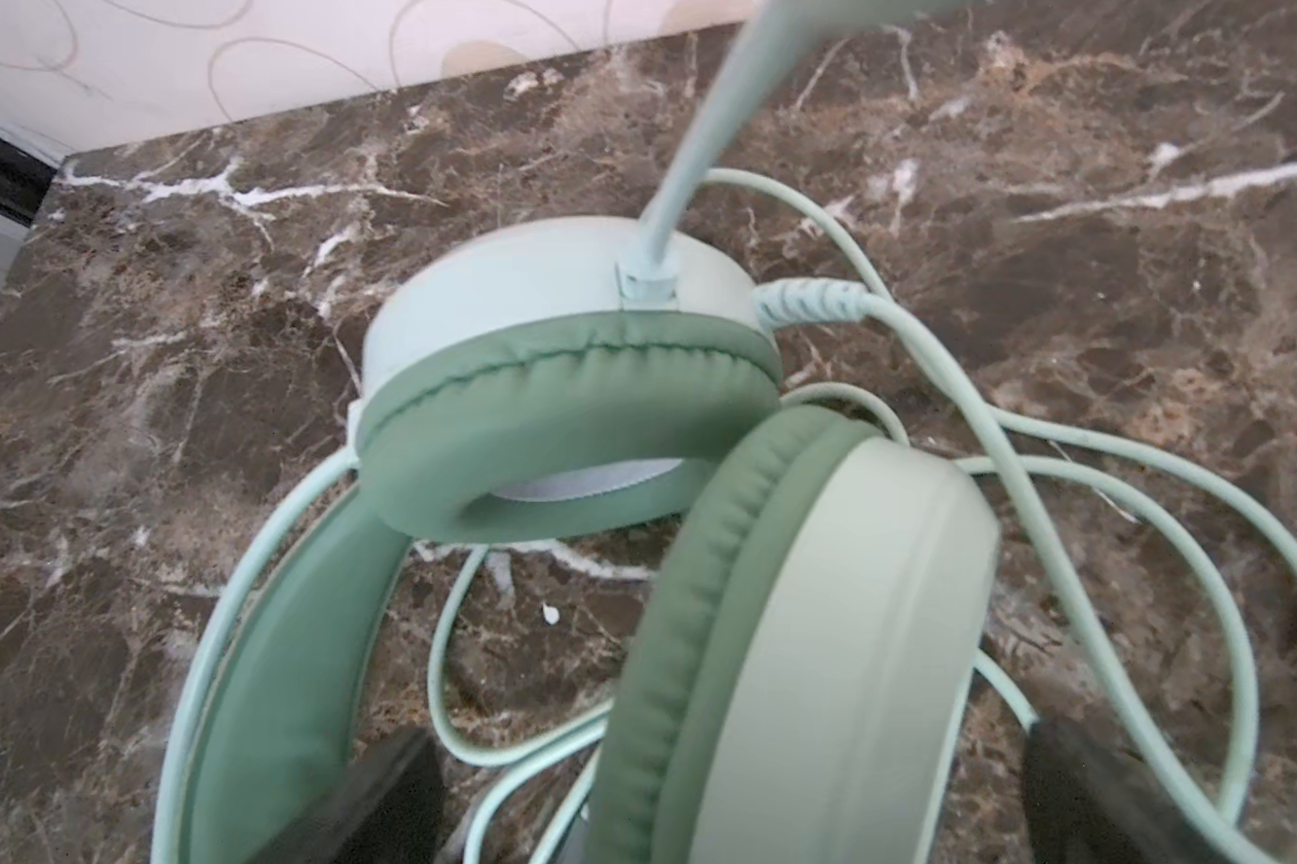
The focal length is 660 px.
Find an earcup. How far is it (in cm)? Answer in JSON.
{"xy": [564, 395], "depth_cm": 12.1}
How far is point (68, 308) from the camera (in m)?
0.327
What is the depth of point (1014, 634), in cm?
16.9
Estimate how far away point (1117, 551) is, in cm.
16.9
